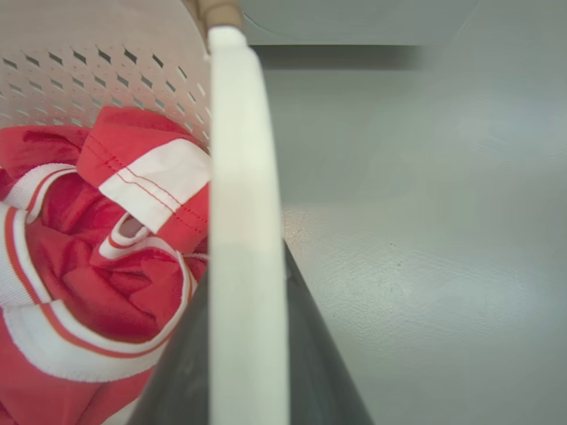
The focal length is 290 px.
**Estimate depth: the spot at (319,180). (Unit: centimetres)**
I'd say 26.2 centimetres.

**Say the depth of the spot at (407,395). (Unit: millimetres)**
The depth is 210 millimetres.

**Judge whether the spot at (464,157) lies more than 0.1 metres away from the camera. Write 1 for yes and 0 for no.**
1

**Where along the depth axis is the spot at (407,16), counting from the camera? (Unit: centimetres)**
Depth: 23.1 centimetres.

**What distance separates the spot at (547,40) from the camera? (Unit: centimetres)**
Estimated at 28.3 centimetres.

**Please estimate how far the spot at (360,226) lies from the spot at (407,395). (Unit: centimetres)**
Looks like 13.3 centimetres.

